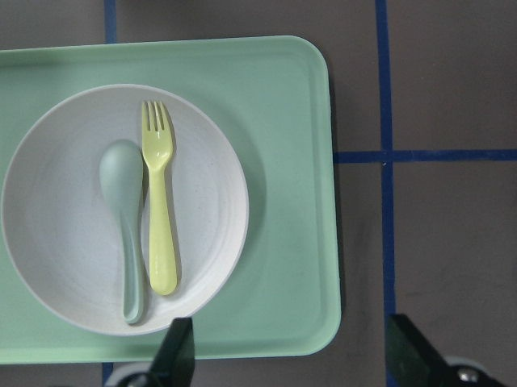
Q1. you need to point at the spoon - up or down in your camera picture? Answer in a sentence.
A1. To point right at the spoon, the image-frame shift for the gripper is up.

Q2. How do I get my jaws over to the fork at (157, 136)? Need all three directions. Measure in cm. Answer in a sentence.
A2. I can touch the fork with my fingertips by moving 9.9cm left, 9.0cm up and 16.1cm forward.

Q3. How far must the jaws travel forward to reach the level of the spoon, in cm? Answer in a sentence.
A3. In the gripper's forward direction, the gap from the tips to the spoon measures 15.2cm.

